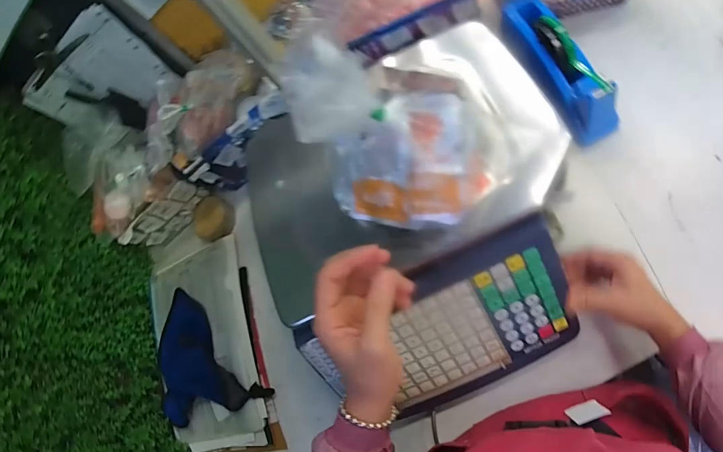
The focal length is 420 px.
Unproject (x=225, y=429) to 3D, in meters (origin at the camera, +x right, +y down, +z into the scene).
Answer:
(-0.238, 0.316, 0.588)

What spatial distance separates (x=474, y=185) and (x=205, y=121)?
0.41m

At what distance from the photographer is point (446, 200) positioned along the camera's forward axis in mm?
356

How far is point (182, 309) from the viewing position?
0.67 metres

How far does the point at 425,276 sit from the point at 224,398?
0.41 meters

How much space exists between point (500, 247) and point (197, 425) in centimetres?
57.7

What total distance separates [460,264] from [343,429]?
0.631 ft

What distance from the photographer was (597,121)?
0.46m

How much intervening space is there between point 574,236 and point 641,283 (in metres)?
0.13

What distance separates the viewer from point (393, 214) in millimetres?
382

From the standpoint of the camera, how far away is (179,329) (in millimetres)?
663

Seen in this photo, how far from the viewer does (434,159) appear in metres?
0.34

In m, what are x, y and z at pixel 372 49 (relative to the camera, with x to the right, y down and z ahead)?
(0.004, -0.247, 0.547)

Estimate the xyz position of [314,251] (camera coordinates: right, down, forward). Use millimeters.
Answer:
(-52, 28, 454)

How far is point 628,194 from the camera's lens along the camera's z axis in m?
0.46

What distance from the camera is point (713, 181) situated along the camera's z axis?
1.339 ft

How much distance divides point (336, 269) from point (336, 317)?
0.123ft

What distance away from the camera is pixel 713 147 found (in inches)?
16.48
